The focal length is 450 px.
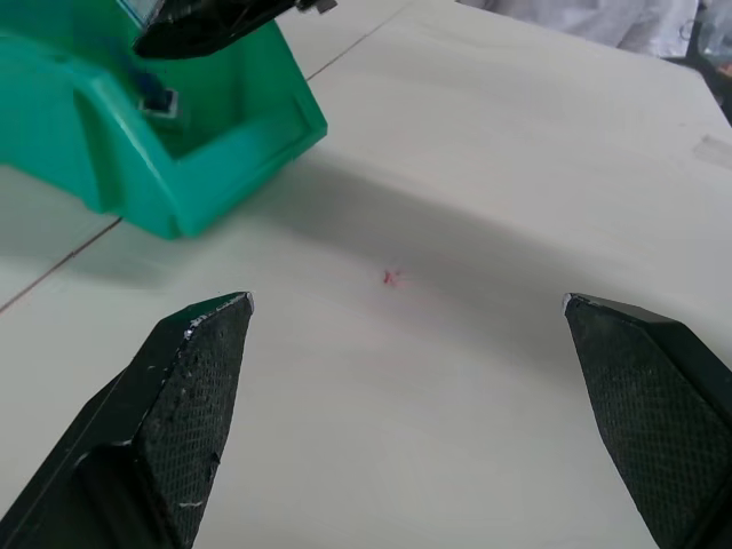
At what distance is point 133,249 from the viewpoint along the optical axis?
197mm

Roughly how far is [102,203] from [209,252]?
0.163 feet

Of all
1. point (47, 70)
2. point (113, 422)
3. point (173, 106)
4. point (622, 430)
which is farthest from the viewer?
point (173, 106)

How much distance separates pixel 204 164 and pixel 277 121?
5.5 centimetres

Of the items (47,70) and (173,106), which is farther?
(173,106)

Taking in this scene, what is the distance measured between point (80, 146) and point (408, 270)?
0.15 meters

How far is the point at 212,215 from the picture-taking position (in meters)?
0.20

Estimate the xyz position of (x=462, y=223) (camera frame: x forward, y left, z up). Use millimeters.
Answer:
(253, -54, 29)

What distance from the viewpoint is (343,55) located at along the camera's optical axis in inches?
15.90

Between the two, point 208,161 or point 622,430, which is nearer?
point 622,430

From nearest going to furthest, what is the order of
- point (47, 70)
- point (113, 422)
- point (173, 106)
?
point (113, 422)
point (47, 70)
point (173, 106)

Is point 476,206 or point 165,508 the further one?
point 476,206

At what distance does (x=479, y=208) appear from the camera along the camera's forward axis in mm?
266

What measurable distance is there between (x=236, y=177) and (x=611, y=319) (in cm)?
17.1

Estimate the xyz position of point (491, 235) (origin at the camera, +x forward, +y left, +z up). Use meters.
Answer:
(0.251, -0.069, 0.023)

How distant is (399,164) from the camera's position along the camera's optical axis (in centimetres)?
28.5

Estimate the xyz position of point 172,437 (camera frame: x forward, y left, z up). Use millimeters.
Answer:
(64, 28, -23)

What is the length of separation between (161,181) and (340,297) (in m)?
0.09

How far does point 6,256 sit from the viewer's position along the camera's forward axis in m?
0.19

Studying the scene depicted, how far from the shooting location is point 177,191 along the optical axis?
7.18 inches

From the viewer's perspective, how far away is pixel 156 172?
176 millimetres

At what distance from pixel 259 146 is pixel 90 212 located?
8.4cm

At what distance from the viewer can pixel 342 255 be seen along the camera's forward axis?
217mm
